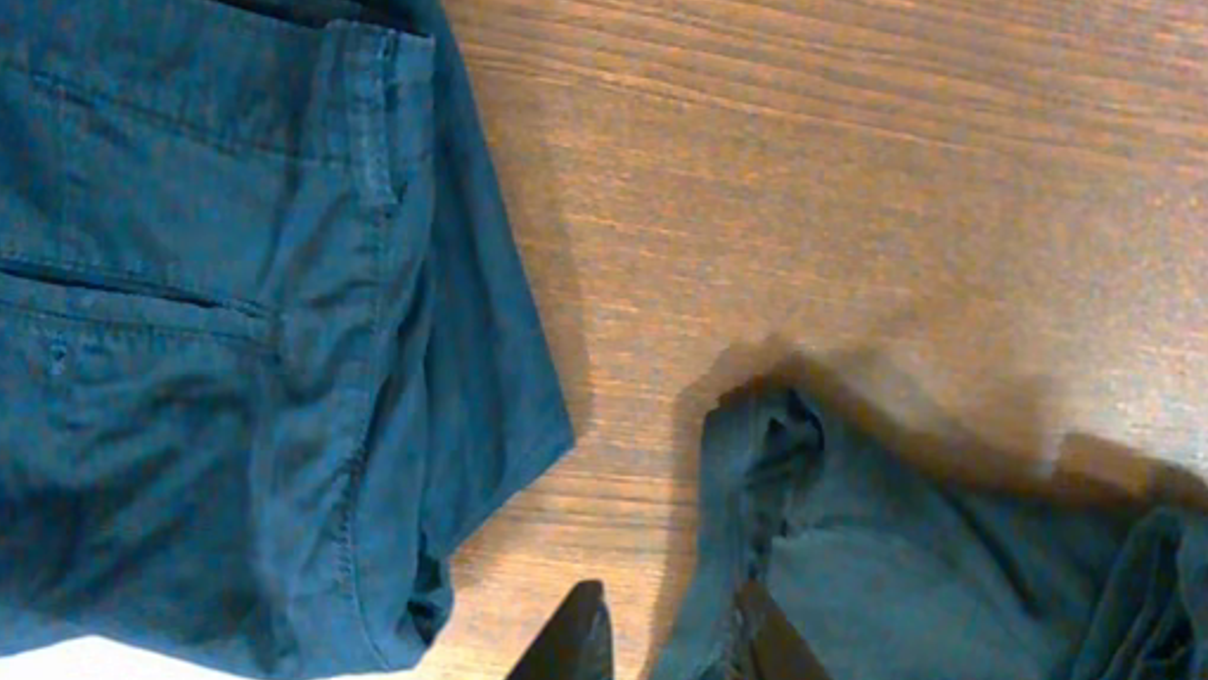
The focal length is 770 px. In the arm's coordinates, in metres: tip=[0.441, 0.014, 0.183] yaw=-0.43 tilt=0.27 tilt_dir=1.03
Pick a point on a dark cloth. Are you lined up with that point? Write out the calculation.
Dark cloth: at (238, 394)
Where the gripper would land: (656, 342)
Error right in the image ≈ -0.144 m
Error up in the image ≈ -0.017 m
Image right, in the arm's axes = (cos(yaw), sin(yaw)) = (cos(-0.43), sin(-0.43)) = (0.909, -0.417)
Image up, in the arm's axes = (-sin(yaw), cos(yaw)) = (0.417, 0.909)
Move = error right × image right + error up × image up = -0.144 × (0.909, -0.417) + (-0.017) × (0.417, 0.909) = (-0.138, 0.045) m
New position = tip + move = (0.441, 0.014) + (-0.138, 0.045) = (0.303, 0.059) m
Distance to move = √((-0.138)² + 0.045²) = 0.145 m
Lined up (within 0.02 m)? 0.145 ≥ 0.02, so no
